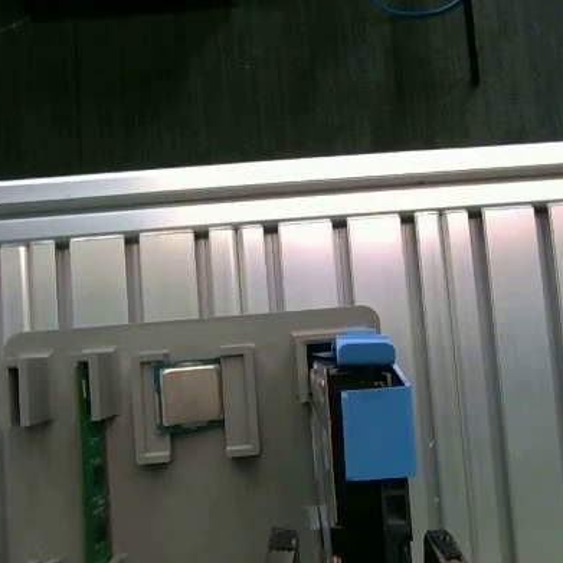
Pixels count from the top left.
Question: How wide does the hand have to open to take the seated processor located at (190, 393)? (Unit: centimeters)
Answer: Roughly 3.2 centimeters.

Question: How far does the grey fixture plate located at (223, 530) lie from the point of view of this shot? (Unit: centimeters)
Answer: Roughly 30.6 centimeters.

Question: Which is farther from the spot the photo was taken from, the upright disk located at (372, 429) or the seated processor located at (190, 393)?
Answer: The seated processor.

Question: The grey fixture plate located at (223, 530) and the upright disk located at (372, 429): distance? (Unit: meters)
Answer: Roughly 0.180 meters.

